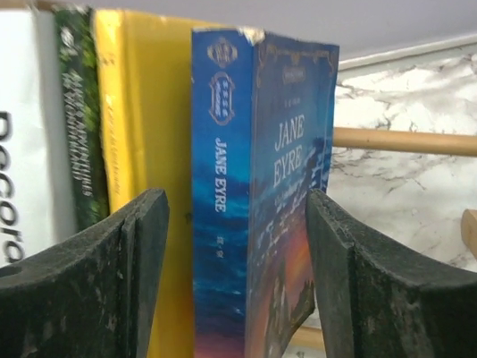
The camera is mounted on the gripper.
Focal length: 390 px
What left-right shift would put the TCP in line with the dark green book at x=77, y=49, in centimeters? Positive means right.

-6.2

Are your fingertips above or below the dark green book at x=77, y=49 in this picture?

below

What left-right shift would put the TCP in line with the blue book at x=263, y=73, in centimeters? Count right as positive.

1.1

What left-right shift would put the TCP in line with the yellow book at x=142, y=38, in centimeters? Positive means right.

-3.8

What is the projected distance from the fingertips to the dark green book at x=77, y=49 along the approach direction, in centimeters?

4.5

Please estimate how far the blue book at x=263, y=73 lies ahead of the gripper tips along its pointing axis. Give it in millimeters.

37

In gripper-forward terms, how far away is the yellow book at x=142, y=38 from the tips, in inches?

2.2

